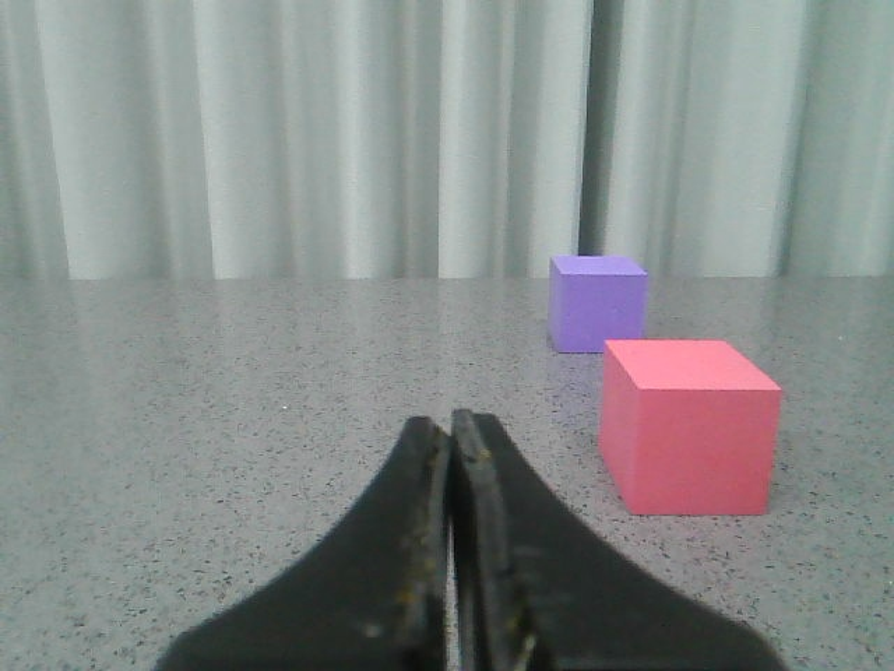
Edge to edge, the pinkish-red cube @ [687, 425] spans 83 mm.
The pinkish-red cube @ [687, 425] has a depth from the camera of 290 mm.
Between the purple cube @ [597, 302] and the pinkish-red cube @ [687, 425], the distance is 201 mm.
